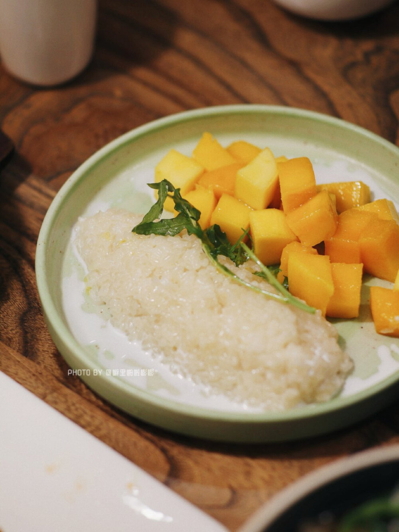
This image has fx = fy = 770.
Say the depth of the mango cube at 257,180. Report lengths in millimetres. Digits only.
361
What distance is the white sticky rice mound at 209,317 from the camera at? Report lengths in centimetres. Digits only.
33
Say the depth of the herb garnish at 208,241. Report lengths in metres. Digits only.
0.36
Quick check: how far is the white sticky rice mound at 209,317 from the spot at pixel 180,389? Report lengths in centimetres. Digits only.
3
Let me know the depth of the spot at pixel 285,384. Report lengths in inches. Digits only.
12
